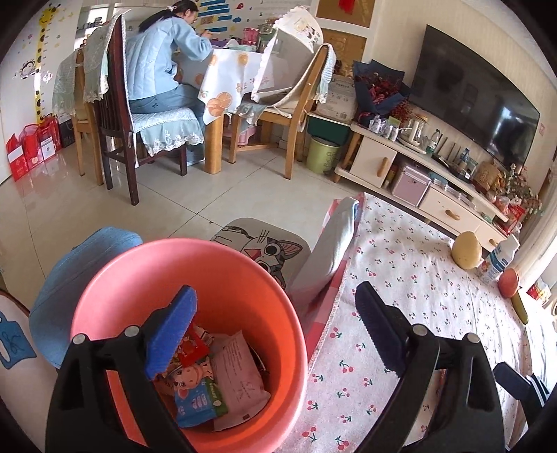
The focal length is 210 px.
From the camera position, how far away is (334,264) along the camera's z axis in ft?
0.935

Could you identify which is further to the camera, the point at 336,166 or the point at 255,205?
the point at 336,166

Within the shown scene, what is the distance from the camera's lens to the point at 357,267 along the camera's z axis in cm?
29.2

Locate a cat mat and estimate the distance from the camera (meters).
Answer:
[265,247], 0.551 meters

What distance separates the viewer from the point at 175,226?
909mm

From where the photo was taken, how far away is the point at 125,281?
18.1cm

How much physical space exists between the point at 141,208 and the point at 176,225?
25.5 cm

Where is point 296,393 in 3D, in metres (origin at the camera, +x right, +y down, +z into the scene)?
(0.015, 0.118, 0.118)

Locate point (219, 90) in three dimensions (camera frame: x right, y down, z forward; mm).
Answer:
(-290, -717, 925)

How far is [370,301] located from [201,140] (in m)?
1.247

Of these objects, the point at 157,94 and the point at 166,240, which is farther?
the point at 157,94

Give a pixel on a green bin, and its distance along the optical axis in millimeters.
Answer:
(321, 155), 1425 millimeters

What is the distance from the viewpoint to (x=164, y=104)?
2.700ft

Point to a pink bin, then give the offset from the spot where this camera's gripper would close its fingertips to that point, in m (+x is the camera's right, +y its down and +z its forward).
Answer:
(226, 275), offset (-0.050, 0.014, 0.084)

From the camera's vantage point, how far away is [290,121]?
114.5 cm

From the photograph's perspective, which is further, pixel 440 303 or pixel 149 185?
pixel 149 185

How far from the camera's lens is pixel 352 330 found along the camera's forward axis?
0.703ft

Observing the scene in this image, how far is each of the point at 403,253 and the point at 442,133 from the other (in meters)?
1.500

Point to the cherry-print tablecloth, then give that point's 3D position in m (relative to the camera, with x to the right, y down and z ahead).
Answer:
(417,279), at (0.239, 0.086, 0.293)

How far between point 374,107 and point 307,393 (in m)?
1.451

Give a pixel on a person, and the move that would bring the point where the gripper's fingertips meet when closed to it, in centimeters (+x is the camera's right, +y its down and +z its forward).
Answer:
[156, 66], offset (-55.2, -78.7, 53.4)

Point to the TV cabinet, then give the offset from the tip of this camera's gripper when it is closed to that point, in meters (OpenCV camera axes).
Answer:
[435,181], offset (1.087, -0.347, 0.991)

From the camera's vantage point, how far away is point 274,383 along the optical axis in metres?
0.164
